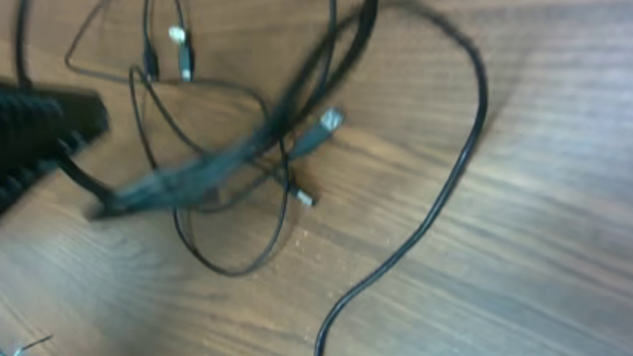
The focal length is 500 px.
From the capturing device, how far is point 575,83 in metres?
0.29

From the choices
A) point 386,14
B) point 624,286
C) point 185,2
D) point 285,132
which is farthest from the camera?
point 185,2

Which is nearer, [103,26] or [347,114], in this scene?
[347,114]

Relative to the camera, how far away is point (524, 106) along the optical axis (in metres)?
0.30

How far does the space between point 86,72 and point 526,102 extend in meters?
0.43

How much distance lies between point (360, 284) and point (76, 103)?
0.773ft

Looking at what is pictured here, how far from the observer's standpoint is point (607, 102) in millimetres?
284

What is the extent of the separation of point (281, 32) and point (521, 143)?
0.623 feet

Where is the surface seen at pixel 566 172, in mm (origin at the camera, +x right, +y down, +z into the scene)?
(134, -2, 293)

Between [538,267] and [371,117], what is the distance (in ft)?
0.45

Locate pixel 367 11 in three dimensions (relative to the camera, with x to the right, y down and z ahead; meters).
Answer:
(0.033, -0.113, 0.353)

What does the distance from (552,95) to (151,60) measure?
0.34 metres

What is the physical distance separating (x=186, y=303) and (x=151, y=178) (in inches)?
4.92

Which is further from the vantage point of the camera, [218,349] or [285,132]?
[218,349]

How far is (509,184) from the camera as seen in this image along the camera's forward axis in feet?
1.01

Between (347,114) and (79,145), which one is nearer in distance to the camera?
(79,145)

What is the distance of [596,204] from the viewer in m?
0.28

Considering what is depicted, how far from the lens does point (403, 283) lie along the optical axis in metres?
0.34

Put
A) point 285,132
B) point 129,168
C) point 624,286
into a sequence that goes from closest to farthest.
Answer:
point 624,286, point 285,132, point 129,168

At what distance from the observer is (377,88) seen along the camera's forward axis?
34.9 cm

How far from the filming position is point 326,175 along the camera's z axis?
36.9 cm

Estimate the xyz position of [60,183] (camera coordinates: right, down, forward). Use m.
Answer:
(-0.301, 0.006, 0.553)

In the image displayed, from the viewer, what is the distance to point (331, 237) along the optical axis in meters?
0.37
